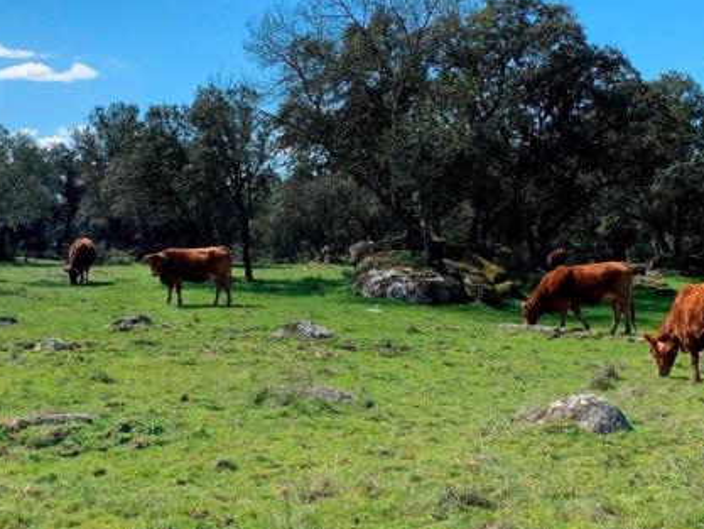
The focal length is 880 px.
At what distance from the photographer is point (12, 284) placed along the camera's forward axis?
38119mm

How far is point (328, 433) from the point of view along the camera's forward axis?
1096cm

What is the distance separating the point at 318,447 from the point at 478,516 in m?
3.06

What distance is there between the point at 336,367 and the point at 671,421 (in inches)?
263

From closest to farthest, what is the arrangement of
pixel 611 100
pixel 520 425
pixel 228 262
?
pixel 520 425
pixel 228 262
pixel 611 100

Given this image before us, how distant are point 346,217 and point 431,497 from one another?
193 feet

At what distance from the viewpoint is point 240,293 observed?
111 feet

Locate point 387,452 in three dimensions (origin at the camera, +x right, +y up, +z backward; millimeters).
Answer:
(408, -2137, -10030)

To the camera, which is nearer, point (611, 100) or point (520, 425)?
point (520, 425)

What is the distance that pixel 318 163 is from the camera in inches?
1523

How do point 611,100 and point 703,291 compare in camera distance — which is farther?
point 611,100

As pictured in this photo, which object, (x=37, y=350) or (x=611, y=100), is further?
(x=611, y=100)

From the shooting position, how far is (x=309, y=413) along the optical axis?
1201 cm

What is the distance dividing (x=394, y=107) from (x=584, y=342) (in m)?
17.3

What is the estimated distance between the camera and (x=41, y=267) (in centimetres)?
5569

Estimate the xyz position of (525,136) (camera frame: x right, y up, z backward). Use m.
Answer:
(7.76, 5.73, -38.67)

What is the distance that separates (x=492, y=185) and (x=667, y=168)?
17.2 m

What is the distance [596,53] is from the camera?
38076 millimetres

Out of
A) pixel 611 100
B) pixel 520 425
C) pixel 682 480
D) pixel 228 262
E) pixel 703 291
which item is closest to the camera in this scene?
pixel 682 480

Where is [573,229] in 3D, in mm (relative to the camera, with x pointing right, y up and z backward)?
(16035, 2570, -62701)

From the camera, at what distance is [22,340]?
64.2 ft

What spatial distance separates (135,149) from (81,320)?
22.6 meters

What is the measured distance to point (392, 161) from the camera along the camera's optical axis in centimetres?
3353
